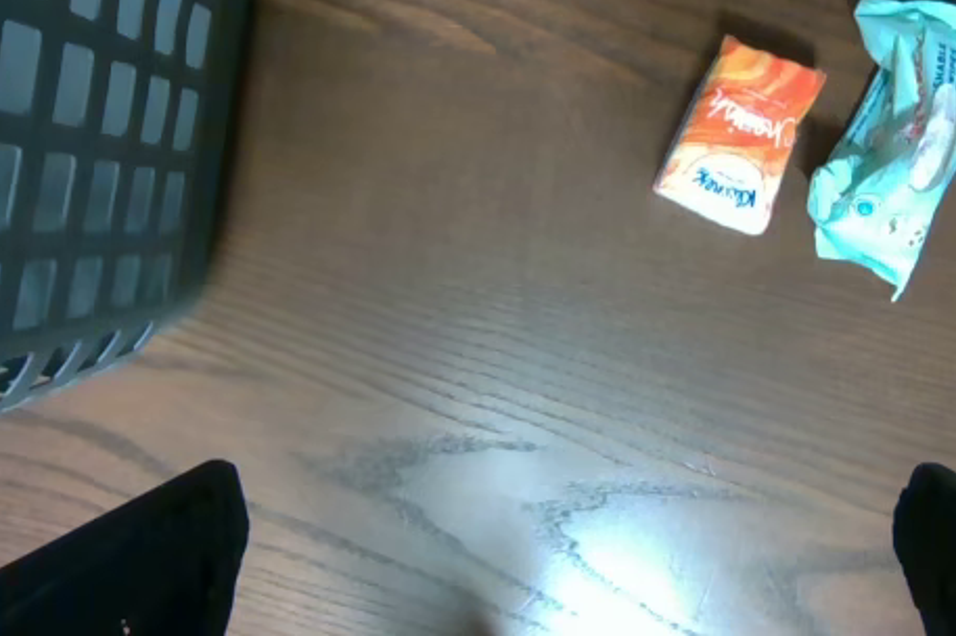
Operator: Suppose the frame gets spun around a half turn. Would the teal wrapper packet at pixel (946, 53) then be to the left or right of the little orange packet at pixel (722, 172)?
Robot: Left.
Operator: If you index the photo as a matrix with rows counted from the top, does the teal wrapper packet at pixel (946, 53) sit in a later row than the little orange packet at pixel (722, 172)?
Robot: No.
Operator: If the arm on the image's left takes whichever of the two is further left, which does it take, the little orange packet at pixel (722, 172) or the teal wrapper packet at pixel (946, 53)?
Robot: The little orange packet.
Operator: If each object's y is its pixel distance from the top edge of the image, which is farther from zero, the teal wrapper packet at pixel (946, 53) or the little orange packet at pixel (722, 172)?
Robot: The little orange packet.
